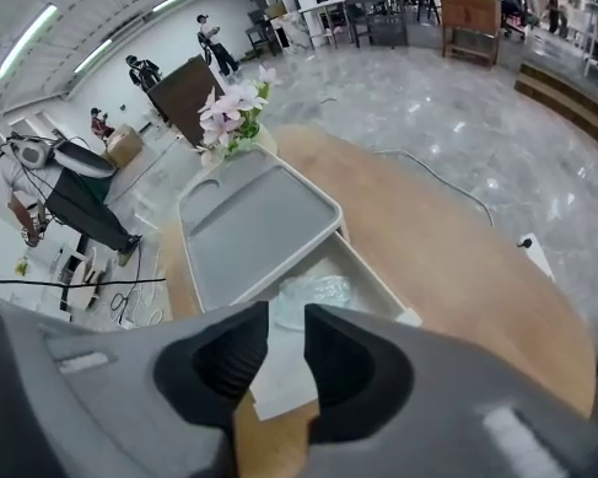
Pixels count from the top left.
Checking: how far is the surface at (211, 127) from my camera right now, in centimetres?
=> Its depth is about 27.9 cm.
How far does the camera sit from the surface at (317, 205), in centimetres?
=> It's 22.0 cm away.
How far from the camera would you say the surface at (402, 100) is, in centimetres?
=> Depth: 105.5 cm.
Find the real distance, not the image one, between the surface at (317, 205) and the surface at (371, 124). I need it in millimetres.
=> Close to 1156 mm.
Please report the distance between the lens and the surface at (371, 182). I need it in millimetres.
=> 301 mm, roughly.
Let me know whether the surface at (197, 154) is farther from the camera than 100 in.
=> No
